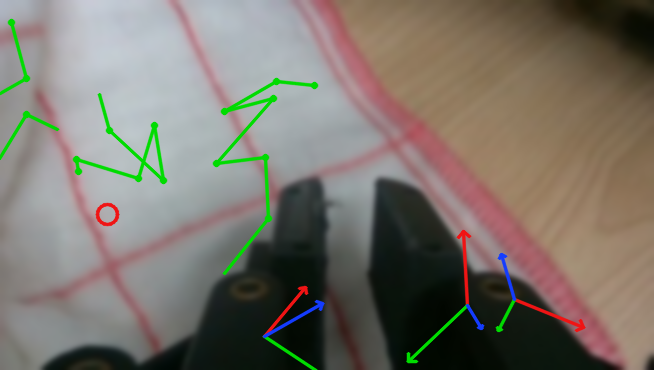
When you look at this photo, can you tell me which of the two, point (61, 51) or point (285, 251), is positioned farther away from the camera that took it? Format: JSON {"answer": "point (61, 51)"}
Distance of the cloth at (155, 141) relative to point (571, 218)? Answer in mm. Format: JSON {"answer_mm": 128}
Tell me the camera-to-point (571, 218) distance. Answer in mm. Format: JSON {"answer_mm": 139}
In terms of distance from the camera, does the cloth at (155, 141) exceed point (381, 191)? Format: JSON {"answer": true}
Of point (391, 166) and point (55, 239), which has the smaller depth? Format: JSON {"answer": "point (55, 239)"}
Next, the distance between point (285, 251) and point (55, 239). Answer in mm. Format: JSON {"answer_mm": 79}
